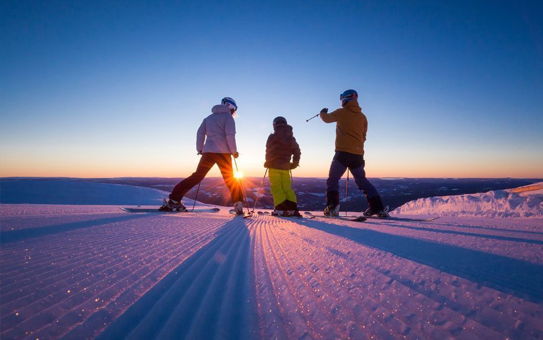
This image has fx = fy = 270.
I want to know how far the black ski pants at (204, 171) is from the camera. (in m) Looks like 4.00 m.
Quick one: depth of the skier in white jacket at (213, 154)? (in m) Roughly 4.05 m.
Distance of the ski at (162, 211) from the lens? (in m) 3.75 m.
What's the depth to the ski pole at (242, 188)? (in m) I'd say 4.18 m.
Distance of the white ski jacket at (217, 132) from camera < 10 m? yes
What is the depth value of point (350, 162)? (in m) Approximately 3.81 m.
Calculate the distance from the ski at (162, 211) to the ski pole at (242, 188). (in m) They're about 1.17 m apart.
